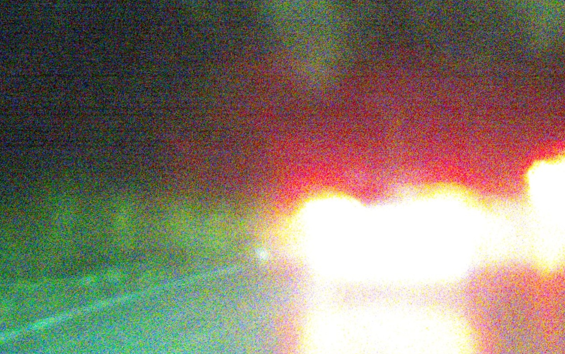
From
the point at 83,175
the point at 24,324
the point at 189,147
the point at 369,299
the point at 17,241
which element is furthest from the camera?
the point at 189,147

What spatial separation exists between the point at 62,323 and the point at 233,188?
2514 cm

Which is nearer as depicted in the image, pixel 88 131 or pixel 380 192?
pixel 380 192

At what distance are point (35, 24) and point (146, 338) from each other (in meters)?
14.8

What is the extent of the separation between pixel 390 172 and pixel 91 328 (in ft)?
13.5

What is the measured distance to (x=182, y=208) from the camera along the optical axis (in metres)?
39.3

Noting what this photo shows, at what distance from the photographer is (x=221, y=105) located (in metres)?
35.9

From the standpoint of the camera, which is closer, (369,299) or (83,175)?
(369,299)

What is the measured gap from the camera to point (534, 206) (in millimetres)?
38026

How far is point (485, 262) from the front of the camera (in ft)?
53.9

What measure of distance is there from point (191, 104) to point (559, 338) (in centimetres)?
2151

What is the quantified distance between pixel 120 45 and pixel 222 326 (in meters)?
15.8

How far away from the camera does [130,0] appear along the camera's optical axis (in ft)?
99.1

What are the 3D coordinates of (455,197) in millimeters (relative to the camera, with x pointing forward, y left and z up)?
(16447, -1827, -220)

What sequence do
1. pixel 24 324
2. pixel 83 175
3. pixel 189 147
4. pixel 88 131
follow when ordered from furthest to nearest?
pixel 88 131 → pixel 189 147 → pixel 83 175 → pixel 24 324

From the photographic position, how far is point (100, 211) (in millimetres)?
34675

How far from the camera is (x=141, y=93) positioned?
105 feet

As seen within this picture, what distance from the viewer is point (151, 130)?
1361 inches

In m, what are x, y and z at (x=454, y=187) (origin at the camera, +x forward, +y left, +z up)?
(16.53, -1.82, -0.11)

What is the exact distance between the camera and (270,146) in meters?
41.9

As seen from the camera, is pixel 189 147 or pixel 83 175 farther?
pixel 189 147

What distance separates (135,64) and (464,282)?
16449 mm

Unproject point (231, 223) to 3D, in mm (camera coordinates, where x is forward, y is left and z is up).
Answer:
(39519, 1286, -1179)
